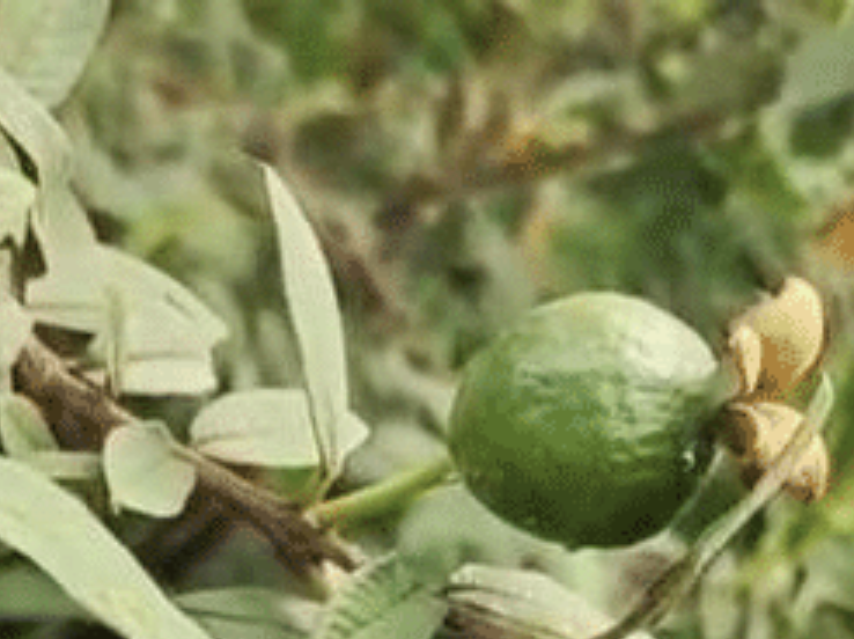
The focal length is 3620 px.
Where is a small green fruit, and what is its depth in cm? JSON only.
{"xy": [588, 421], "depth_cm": 41.5}
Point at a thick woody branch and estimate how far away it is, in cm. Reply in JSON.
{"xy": [216, 480], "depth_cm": 46.3}
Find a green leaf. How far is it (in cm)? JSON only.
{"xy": [130, 616], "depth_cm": 37.6}
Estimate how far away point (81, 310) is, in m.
0.471
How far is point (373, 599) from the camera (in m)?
0.433
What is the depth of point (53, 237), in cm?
47.3
